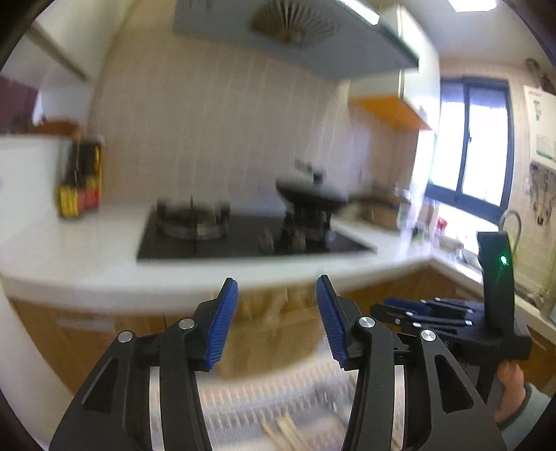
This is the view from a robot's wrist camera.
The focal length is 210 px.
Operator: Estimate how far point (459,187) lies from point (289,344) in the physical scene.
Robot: I get 1604 millimeters.
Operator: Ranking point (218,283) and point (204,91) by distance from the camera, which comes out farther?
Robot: Farther: point (204,91)
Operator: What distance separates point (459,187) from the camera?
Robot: Point (459,187) sits about 1105 millimeters away.
